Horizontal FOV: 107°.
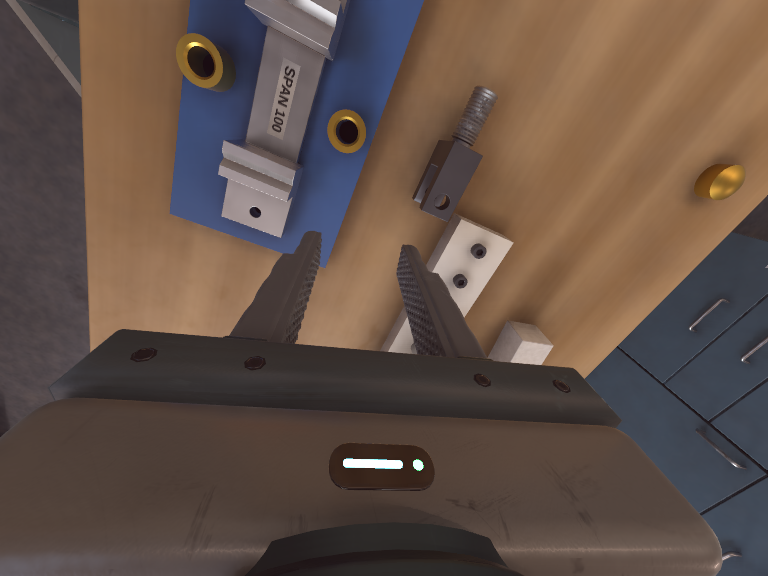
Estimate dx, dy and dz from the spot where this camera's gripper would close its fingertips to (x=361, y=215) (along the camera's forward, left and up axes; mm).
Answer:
(75, 5, 47)

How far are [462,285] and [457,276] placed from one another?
0.035ft

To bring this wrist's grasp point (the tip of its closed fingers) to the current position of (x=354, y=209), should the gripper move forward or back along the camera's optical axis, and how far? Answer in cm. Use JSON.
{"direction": "forward", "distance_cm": 7.2}

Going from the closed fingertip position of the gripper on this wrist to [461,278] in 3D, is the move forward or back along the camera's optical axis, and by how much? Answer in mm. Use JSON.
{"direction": "forward", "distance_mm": 79}

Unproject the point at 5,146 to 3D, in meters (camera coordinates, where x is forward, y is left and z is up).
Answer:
(0.919, 1.212, 0.453)

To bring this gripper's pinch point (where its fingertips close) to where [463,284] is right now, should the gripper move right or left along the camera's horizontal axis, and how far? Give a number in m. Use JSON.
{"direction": "right", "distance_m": 0.097}

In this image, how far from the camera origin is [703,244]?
1.056 ft

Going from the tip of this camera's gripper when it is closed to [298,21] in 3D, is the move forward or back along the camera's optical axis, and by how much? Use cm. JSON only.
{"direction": "back", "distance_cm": 3.6}

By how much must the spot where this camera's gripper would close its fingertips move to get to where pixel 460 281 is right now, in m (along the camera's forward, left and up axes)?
(0.086, -0.095, -0.018)

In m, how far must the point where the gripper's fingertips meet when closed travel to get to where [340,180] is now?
0.080

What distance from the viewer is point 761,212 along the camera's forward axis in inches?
47.38

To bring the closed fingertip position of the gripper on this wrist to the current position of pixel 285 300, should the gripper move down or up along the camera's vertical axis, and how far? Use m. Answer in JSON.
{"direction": "down", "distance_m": 0.029}

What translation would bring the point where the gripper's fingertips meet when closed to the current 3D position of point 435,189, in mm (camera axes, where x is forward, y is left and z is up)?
(18, -57, 53)

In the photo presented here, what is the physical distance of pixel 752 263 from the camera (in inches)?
39.91

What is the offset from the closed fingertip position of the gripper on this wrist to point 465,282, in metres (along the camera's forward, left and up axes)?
(0.082, -0.099, -0.019)

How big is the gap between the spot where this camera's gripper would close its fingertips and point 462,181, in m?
0.099

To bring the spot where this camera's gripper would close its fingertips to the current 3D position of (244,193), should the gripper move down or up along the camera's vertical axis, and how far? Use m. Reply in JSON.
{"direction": "up", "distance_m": 0.052}

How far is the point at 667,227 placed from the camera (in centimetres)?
30.9
